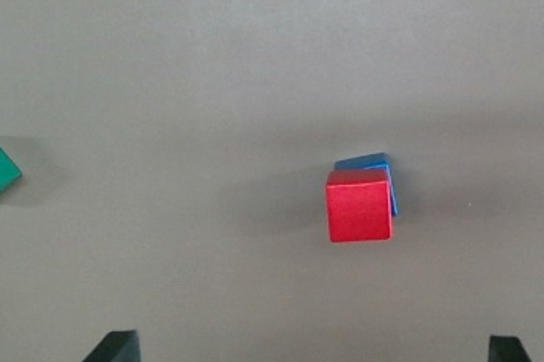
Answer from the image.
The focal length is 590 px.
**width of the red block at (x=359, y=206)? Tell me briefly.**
4.9 centimetres

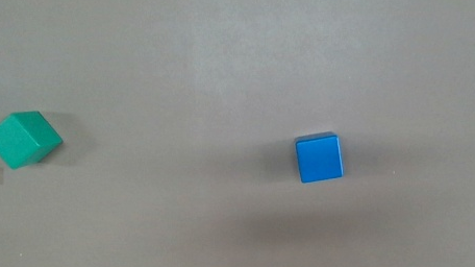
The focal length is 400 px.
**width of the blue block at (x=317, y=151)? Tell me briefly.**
4.9 centimetres

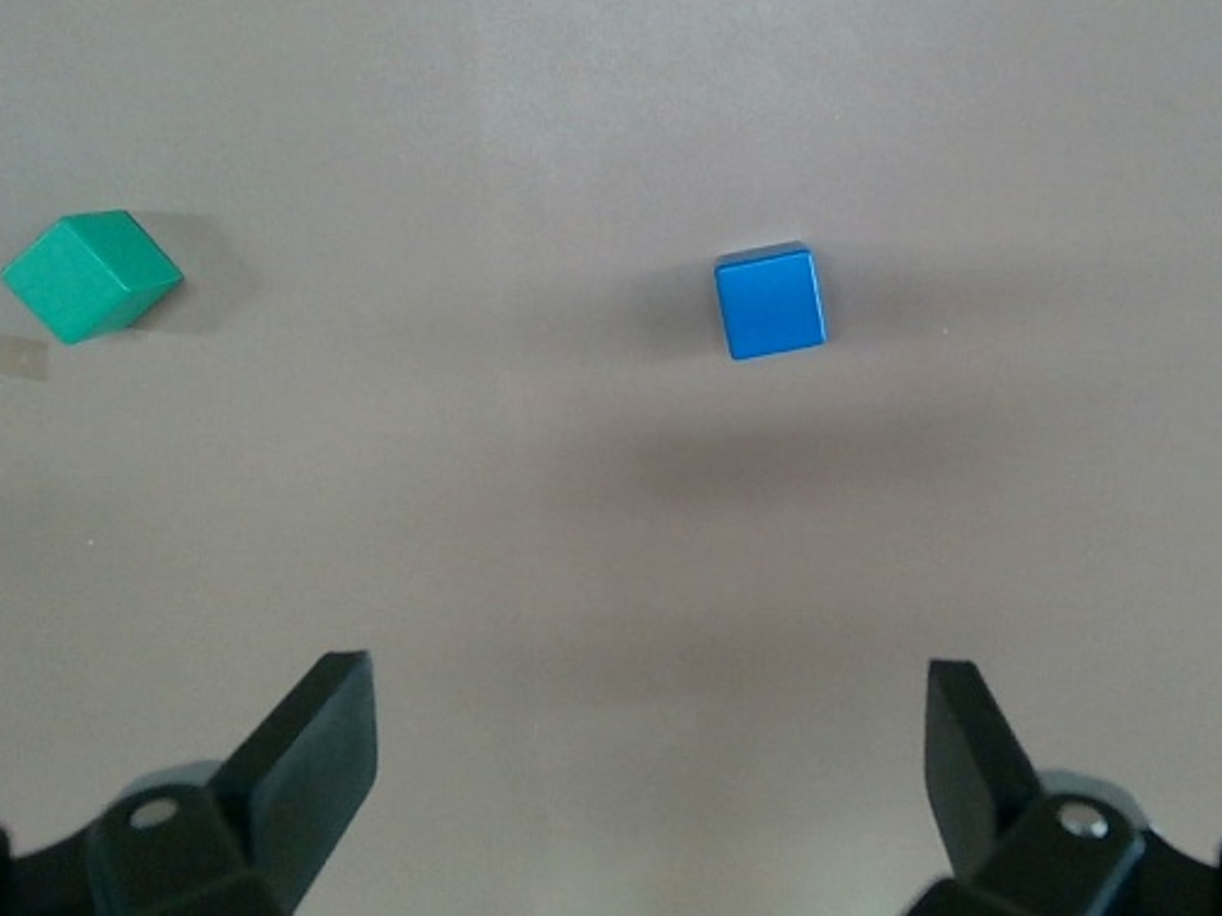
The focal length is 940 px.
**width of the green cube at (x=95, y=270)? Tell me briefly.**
6.8 centimetres

